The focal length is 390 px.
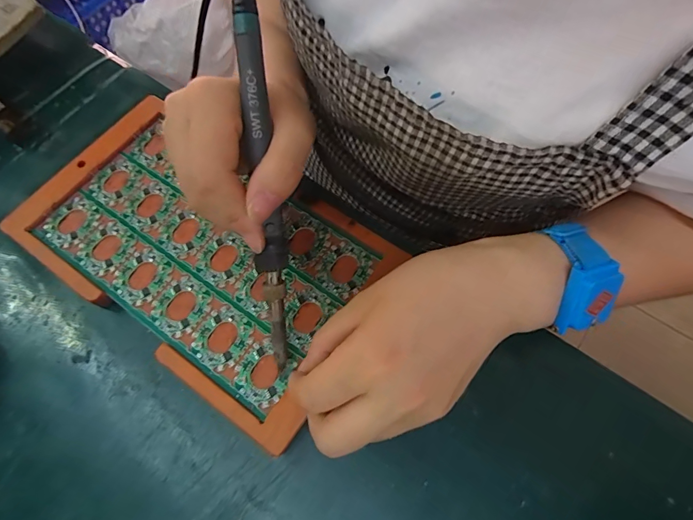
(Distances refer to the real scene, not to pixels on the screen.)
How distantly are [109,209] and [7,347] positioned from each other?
105 mm

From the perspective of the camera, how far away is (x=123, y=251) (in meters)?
0.257

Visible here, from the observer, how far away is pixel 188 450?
221 mm

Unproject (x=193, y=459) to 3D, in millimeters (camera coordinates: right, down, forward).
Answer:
(-86, 112, 219)

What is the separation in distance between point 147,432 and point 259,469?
6.9 centimetres

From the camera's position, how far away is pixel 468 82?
183mm

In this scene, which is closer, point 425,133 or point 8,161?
point 425,133

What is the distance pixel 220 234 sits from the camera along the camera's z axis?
26.3 centimetres

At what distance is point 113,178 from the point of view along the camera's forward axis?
0.279m

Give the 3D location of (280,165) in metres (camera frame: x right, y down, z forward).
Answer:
(-0.031, -0.044, 0.182)

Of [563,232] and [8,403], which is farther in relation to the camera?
[8,403]

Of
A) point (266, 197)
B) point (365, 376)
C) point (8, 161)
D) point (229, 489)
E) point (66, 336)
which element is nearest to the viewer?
point (365, 376)

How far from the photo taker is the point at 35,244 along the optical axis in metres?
0.259

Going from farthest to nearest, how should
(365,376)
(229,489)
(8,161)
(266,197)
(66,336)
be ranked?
(8,161)
(66,336)
(229,489)
(266,197)
(365,376)

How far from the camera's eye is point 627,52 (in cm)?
14.0

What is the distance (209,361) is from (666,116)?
0.795 ft

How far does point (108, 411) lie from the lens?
229mm

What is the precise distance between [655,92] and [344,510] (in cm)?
23.4

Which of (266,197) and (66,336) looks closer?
(266,197)

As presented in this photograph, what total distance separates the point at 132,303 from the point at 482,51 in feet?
0.774

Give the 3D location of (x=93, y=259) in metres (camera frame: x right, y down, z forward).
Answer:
(-0.164, 0.000, 0.254)

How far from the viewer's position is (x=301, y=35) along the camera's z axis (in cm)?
20.9

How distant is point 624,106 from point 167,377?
0.265m
